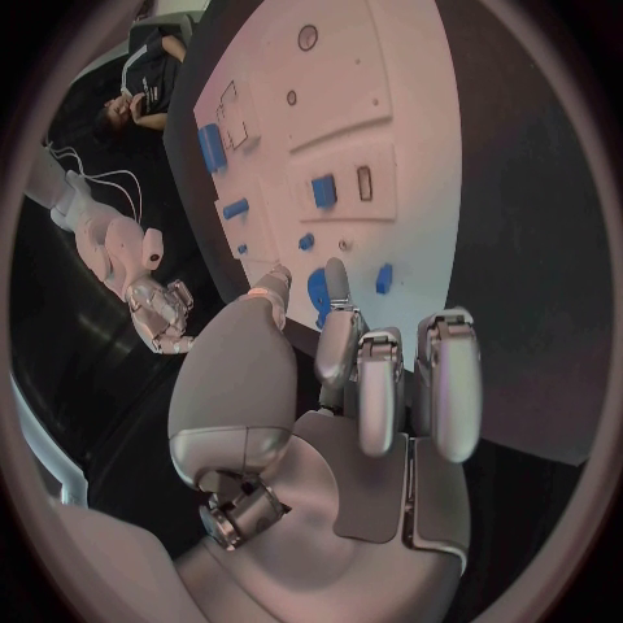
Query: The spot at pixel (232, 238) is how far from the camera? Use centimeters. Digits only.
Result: 30.8
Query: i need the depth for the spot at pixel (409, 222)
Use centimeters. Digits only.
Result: 13.6
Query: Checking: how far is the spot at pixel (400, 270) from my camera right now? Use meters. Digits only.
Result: 0.166
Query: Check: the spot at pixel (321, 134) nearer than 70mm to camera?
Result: No
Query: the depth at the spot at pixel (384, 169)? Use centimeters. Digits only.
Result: 12.0
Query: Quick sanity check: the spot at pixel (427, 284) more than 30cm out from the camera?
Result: No
